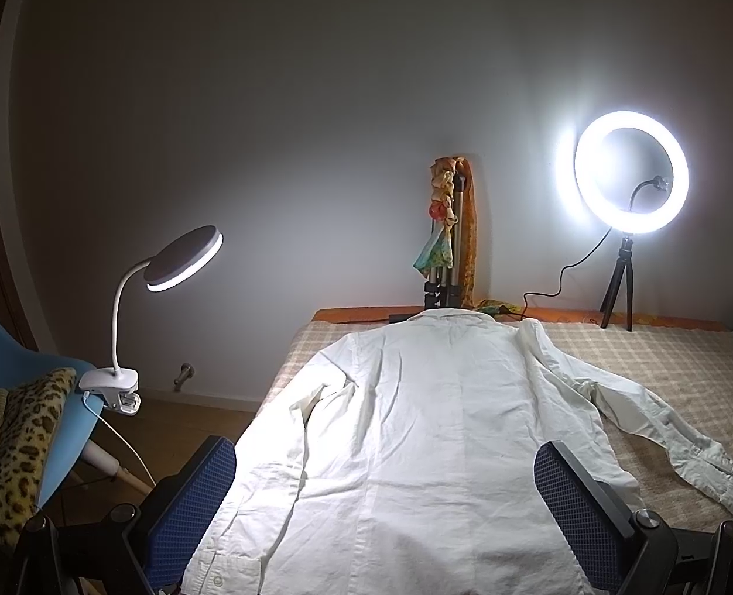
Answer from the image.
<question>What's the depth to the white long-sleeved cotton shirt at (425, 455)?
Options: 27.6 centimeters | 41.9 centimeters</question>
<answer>41.9 centimeters</answer>
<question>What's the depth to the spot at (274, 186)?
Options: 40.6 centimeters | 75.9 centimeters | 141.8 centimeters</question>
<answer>75.9 centimeters</answer>
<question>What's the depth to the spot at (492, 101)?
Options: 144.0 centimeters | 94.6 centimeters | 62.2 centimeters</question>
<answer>62.2 centimeters</answer>
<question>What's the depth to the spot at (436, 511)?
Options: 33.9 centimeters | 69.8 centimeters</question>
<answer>33.9 centimeters</answer>
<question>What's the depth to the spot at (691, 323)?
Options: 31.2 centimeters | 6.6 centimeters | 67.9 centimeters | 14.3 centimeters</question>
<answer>67.9 centimeters</answer>
